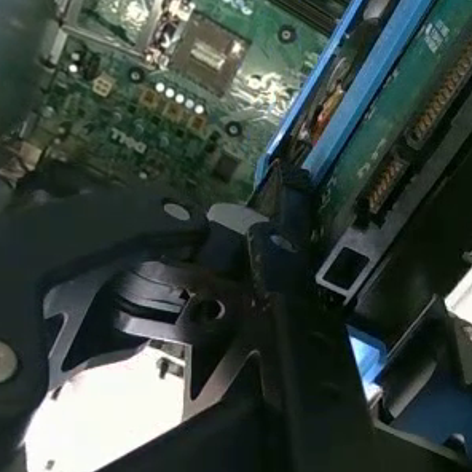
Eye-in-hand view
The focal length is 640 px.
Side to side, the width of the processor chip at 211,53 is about 40 mm.
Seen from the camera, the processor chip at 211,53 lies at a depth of 416 mm.
